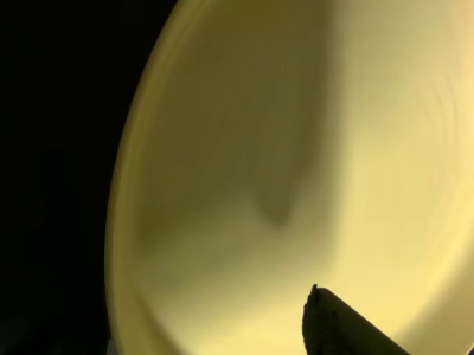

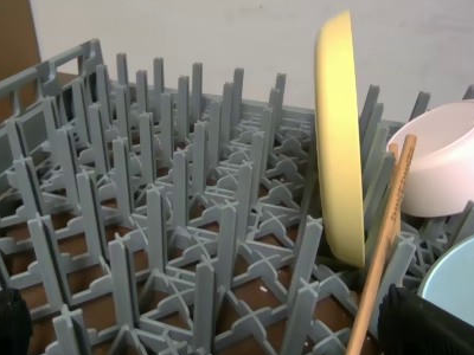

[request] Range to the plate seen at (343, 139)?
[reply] 210 mm.
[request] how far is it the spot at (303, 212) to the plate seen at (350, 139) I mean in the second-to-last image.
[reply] 27 mm.
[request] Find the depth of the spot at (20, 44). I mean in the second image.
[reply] 628 mm.
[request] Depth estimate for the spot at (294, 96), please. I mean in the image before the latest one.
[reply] 105 mm.
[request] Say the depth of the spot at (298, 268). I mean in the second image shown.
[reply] 260 mm.
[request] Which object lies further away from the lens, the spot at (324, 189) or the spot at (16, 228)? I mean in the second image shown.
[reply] The spot at (16, 228).
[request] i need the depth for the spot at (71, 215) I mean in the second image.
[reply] 353 mm.
